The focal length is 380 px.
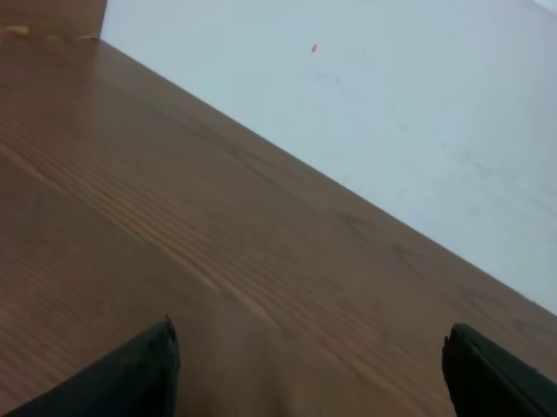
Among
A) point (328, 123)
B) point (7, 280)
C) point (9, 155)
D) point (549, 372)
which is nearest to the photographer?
point (7, 280)

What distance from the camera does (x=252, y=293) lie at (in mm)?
340

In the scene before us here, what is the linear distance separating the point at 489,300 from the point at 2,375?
1.768 ft

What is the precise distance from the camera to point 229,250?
370 millimetres

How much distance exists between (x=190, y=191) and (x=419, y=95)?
0.34 meters

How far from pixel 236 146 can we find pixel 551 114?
1.442 ft

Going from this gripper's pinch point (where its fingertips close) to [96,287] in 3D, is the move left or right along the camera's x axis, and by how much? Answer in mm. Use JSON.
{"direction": "left", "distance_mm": 137}

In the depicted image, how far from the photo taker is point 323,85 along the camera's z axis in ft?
1.85

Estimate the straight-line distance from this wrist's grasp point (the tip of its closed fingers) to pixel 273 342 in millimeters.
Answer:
223

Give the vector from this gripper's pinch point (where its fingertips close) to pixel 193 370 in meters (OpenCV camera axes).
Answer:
(-0.065, 0.076, 0.165)

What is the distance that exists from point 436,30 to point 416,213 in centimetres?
26.7

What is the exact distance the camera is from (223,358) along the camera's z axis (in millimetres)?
276

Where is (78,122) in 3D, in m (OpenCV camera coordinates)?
(-0.221, -0.096, 0.438)

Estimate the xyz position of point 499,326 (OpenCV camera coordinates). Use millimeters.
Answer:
(291, 156, 469)

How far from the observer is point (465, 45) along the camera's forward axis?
48.2 cm

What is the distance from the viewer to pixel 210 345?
11.01 inches

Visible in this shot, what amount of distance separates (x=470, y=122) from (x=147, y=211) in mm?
439

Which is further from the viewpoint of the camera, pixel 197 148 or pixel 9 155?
pixel 197 148

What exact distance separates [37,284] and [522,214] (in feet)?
1.94

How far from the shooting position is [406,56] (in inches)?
20.11

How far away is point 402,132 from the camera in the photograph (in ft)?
1.80

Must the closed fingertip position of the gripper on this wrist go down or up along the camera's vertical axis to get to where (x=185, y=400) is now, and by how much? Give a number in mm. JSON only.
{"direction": "down", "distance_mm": 87}

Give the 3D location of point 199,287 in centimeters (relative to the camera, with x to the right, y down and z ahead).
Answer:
(-6.5, 6.6, 32.0)

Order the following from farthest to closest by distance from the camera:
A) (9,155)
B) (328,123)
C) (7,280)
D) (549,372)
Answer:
1. (328,123)
2. (549,372)
3. (9,155)
4. (7,280)

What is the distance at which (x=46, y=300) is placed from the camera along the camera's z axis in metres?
0.26

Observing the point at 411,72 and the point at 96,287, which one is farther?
the point at 411,72

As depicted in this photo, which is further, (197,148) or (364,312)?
(197,148)
